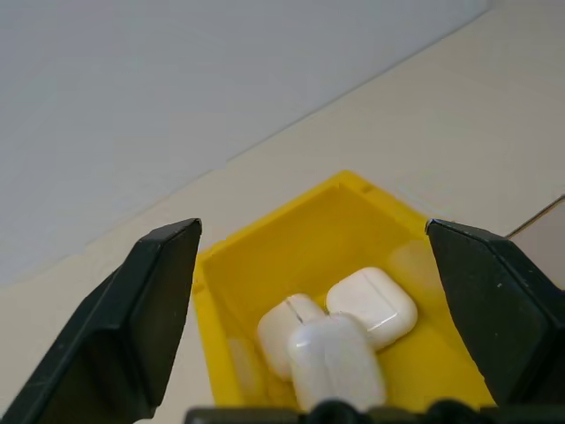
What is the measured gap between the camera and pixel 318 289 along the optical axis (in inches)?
9.13

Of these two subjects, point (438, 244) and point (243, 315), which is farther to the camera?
point (243, 315)

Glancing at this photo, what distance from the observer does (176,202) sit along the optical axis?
0.49m

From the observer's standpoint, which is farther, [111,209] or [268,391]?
[111,209]

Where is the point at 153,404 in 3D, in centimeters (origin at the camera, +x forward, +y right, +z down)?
(7.0, -2.6, 3.9)

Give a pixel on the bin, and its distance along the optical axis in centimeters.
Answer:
(222, 291), 20.5 centimeters

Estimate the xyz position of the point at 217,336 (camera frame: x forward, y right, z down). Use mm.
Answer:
(157, -29, 55)

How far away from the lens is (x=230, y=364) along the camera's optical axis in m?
0.14

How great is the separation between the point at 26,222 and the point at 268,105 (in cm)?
36.1

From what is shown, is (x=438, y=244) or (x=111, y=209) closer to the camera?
(x=438, y=244)

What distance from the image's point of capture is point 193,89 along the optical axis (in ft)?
1.53

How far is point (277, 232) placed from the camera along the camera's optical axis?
215mm

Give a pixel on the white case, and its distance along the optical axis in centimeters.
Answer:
[337,362], 17.7 centimeters

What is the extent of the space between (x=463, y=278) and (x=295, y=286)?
0.15 metres

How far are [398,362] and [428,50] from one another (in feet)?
1.90

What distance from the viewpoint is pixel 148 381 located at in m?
0.07

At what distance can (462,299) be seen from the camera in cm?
8.4

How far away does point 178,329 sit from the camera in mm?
81

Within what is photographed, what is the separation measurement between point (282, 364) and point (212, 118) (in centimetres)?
37.8
